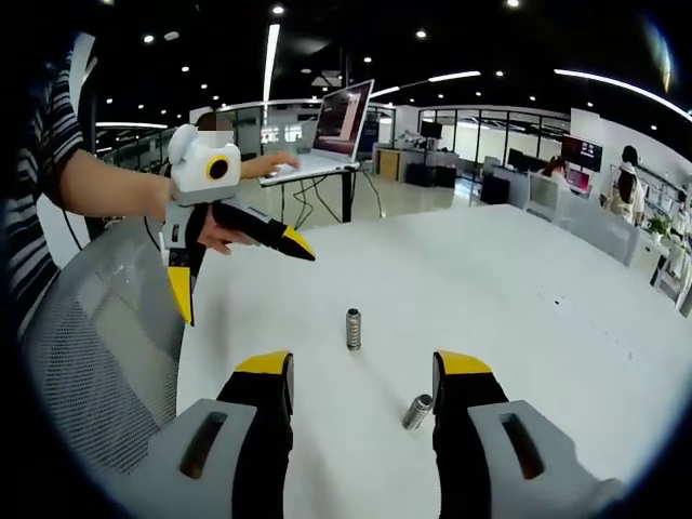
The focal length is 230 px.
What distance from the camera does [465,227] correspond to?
0.61 metres

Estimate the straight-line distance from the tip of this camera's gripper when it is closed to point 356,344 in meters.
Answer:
0.13

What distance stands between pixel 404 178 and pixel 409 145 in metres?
0.89

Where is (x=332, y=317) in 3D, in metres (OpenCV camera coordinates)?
(-0.029, 0.082, 0.301)

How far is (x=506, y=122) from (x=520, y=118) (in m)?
0.39

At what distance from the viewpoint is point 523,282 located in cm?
36.4

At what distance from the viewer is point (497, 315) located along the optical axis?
29.2 centimetres

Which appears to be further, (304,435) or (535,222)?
(535,222)

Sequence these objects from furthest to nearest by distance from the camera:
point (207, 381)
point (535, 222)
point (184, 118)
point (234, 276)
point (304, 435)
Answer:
point (184, 118), point (535, 222), point (234, 276), point (207, 381), point (304, 435)

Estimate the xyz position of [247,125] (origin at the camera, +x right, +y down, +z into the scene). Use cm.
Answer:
(-245.0, -299.2, 422.2)

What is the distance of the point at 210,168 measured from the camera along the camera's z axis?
0.18m

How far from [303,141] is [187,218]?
17.272 ft

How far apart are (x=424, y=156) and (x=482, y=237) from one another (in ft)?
15.31

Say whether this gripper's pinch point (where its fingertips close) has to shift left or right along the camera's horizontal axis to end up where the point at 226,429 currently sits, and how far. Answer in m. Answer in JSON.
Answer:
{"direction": "left", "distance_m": 0.042}

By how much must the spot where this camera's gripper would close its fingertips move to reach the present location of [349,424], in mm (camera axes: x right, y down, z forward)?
(-8, 93, 44)

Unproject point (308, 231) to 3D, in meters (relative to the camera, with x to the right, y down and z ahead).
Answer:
(-0.112, -0.061, 0.558)

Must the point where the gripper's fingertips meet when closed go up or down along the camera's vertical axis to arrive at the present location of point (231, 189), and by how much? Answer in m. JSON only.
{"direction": "up", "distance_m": 0.137}

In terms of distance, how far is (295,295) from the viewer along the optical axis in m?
0.34

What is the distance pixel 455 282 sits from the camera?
370 mm

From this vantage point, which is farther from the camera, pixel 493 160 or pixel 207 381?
pixel 493 160

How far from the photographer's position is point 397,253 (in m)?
0.47

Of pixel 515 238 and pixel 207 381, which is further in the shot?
pixel 515 238

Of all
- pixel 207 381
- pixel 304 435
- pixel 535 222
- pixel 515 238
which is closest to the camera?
pixel 304 435

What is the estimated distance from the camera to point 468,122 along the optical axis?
4.26 meters

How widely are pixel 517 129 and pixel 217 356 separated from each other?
5857 mm

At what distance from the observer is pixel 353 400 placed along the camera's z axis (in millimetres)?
194

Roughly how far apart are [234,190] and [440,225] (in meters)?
0.55
